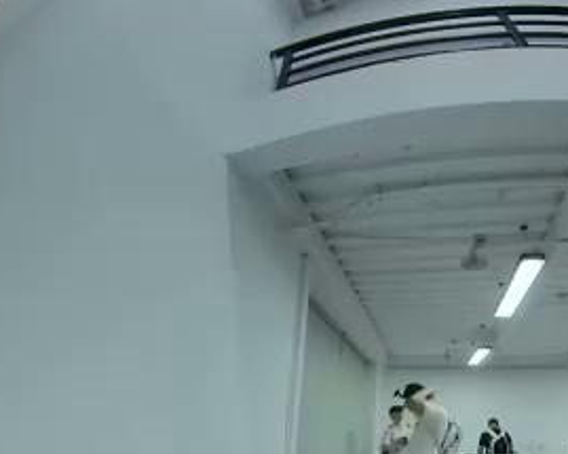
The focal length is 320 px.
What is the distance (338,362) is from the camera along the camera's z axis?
376.1cm

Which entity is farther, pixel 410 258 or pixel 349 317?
pixel 349 317

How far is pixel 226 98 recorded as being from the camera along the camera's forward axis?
1915 millimetres

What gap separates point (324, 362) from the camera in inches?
129.74

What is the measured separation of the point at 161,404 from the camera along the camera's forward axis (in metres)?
1.026

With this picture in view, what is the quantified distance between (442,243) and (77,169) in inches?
103.29

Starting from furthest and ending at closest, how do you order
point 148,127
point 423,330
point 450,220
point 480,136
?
point 423,330
point 450,220
point 480,136
point 148,127

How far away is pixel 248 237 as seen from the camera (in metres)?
1.891

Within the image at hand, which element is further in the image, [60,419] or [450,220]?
[450,220]

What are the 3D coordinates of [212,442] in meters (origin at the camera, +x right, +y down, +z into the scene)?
(-0.350, 0.950, 1.203)

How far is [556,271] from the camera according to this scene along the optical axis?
2540 mm

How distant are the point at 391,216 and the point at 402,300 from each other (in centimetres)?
159.1

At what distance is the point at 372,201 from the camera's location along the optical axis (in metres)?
2.342

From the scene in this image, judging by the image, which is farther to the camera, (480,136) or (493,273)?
(493,273)

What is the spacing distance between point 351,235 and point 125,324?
210.3 centimetres

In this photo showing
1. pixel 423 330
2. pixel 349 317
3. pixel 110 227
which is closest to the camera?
pixel 110 227

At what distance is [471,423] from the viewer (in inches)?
163.67

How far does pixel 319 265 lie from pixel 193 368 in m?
1.701

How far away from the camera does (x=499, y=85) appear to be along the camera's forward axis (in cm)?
133.9

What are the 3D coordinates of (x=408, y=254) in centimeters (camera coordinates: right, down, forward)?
(114.5, 21.4, 284.7)

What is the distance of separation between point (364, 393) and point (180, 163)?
15.824 ft

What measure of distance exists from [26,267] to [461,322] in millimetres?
4563

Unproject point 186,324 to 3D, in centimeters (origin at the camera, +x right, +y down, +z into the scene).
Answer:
(-41.5, 39.0, 127.5)
